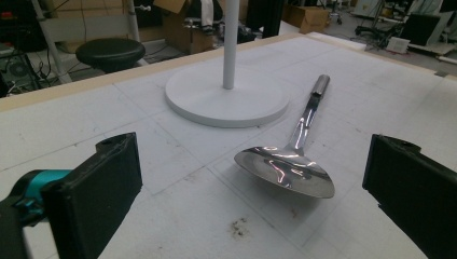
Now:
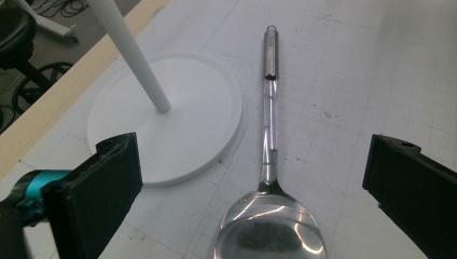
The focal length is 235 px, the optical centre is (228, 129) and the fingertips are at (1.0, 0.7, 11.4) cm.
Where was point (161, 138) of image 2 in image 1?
[218, 100]
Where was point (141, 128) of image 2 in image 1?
[205, 92]
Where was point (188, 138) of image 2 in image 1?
[238, 105]
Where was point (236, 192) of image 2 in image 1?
[264, 146]
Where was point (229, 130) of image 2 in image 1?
[271, 110]
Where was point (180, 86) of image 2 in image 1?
[244, 82]
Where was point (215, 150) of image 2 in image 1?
[255, 116]
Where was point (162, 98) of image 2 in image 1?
[231, 80]
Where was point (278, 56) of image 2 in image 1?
[326, 89]
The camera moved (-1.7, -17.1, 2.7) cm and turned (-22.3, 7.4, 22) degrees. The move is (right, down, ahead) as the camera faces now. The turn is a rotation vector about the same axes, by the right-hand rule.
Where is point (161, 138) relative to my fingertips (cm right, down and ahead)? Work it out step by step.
Same point in image 1: (218, 100)
Lens distortion: small
With the camera's turn undone = (218, 100) rotated by (22.3, -7.4, -22) degrees = (153, 11)
Disparity in y = 11 - 138 = -127 px
Pixels from centre = 11 - 129 = -118 px
Depth = (focal length * move down - pixels from centre * move ahead) / disparity = (235 * (-17.1) - (-118) * 2.7) / (-127) = (-4018.5 - (-318.6)) / (-127) = -3699.9 / (-127) = 29.1 cm
Right of the camera = (x - centre x) * depth / focal length = (161 - 228) * 29.1 / 235 = -8.3 cm
Down from the camera = (y - centre y) * depth / focal length = (138 - 129) * 29.1 / 235 = 1.1 cm
Offset = (right, down, depth) - fingertips = (-8.3, 1.1, 29.1) - (1.0, 0.7, 11.4) = (-9.3, 0.4, 17.7) cm
Is that point where the fingertips would close? no
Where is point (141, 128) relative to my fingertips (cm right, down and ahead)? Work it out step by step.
Same point in image 1: (205, 92)
Lens distortion: small
With the camera's turn undone = (205, 92) rotated by (22.3, -7.4, -22) degrees = (134, 7)
Disparity in y = 7 - 128 = -121 px
Pixels from centre = 7 - 129 = -122 px
Depth = (focal length * move down - pixels from centre * move ahead) / disparity = (235 * (-17.1) - (-122) * 2.7) / (-121) = (-4018.5 - (-329.4)) / (-121) = -3689.1 / (-121) = 30.5 cm
Right of the camera = (x - centre x) * depth / focal length = (141 - 228) * 30.5 / 235 = -11.3 cm
Down from the camera = (y - centre y) * depth / focal length = (128 - 129) * 30.5 / 235 = -0.1 cm
Offset = (right, down, depth) - fingertips = (-11.3, -0.1, 30.5) - (1.0, 0.7, 11.4) = (-12.3, -0.8, 19.1) cm
Is that point where the fingertips would close? no
